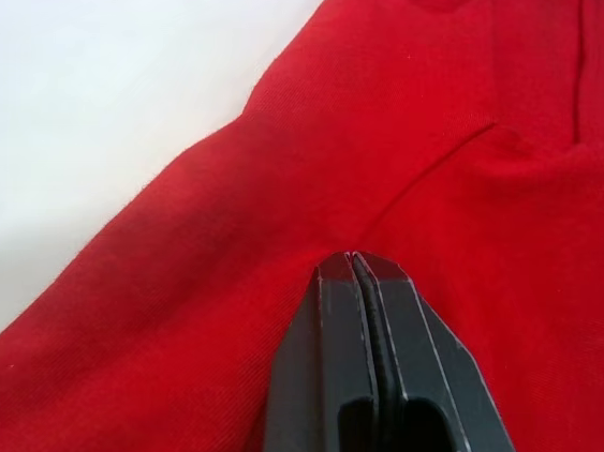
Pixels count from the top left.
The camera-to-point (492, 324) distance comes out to 8.9 cm.
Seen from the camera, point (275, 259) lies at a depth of 9.4 cm.
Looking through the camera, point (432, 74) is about 11.7 cm away.
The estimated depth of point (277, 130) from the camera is 10.1 cm.
